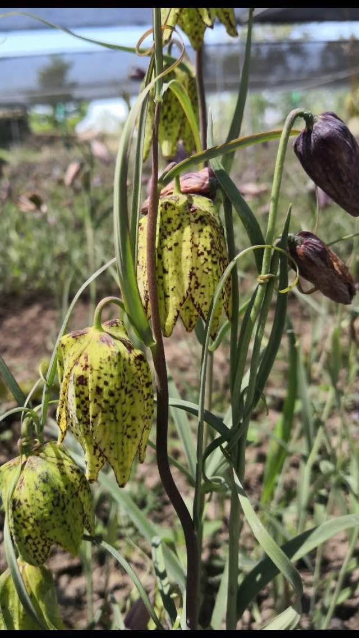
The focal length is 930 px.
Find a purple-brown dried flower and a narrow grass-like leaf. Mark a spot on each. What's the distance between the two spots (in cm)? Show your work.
Purple-brown dried flower: at (321, 267), depth ≈ 23.5 cm
Narrow grass-like leaf: at (281, 424), depth ≈ 37.6 cm
Difference across the image ≈ 5.6 cm
Depth difference = 37.6 - 23.5 = 14.1 cm
Straight-line distance = sqrt(difference across the image^2 + depth difference^2) = sqrt(5.6^2 + 14.1^2) = 15.2 cm
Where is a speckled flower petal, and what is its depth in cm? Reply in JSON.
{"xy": [173, 259], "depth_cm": 22.8}
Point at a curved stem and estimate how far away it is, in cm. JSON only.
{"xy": [164, 379], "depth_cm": 23.0}
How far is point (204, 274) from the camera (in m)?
0.229
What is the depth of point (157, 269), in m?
0.230
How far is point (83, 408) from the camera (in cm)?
21.8
